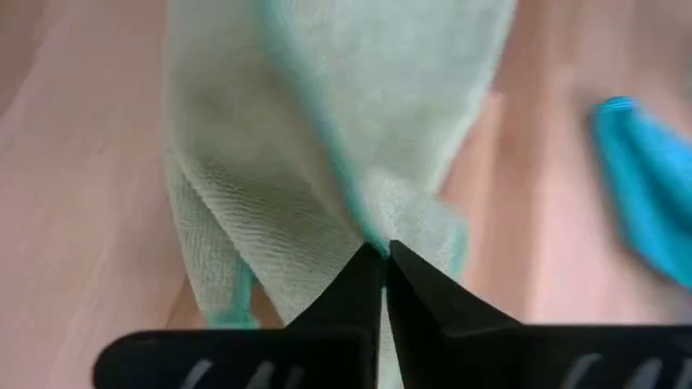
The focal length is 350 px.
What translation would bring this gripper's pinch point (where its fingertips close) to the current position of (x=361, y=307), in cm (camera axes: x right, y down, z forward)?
(-0.8, 0.2, -4.4)

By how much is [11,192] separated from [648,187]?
1.202 ft

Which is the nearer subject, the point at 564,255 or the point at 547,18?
the point at 564,255

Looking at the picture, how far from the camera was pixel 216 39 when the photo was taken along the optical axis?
0.540 ft

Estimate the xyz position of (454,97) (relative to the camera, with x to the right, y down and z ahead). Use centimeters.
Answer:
(6.4, -6.0, 21.3)

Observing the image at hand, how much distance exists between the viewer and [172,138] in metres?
0.155

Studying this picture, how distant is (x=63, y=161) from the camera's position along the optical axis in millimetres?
142

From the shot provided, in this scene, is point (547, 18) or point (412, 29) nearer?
point (412, 29)

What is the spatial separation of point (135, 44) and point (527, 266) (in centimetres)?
24.3

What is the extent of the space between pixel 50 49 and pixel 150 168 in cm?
6.4

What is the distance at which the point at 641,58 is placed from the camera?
0.290m

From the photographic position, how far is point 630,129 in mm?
256

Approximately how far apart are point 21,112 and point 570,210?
301 mm

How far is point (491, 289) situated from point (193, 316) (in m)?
0.160

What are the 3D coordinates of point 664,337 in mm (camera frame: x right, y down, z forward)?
(31, 14, 35)

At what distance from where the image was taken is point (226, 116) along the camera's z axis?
160mm

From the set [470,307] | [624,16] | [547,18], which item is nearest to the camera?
[470,307]

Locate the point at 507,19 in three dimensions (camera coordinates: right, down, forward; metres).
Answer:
(0.110, -0.122, 0.243)

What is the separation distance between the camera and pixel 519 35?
0.245m

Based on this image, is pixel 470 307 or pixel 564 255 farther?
pixel 564 255

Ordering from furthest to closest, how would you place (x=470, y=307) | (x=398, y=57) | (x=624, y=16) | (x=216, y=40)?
1. (x=624, y=16)
2. (x=398, y=57)
3. (x=216, y=40)
4. (x=470, y=307)

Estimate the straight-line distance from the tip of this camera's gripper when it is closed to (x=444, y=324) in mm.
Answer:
50

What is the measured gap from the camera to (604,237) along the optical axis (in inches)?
9.60

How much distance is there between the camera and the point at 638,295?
24.6 centimetres

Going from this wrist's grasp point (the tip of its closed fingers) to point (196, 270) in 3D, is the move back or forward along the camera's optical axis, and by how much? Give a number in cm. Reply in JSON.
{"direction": "forward", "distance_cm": 3.9}

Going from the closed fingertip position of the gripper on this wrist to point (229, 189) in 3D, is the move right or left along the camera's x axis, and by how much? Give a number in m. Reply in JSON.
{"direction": "left", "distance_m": 0.063}

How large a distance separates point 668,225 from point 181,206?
1.014 feet
